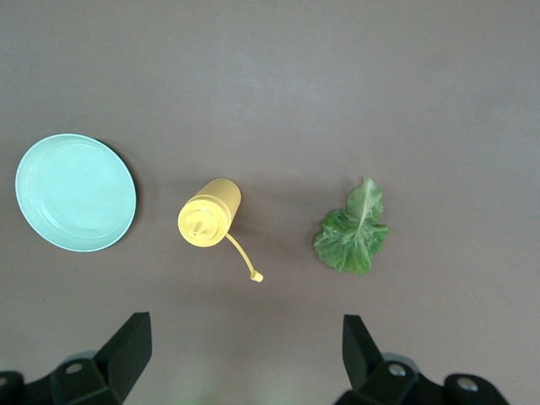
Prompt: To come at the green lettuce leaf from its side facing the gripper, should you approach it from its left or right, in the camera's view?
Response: Left

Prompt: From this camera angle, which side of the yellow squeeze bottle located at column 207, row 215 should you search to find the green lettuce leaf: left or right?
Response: Right

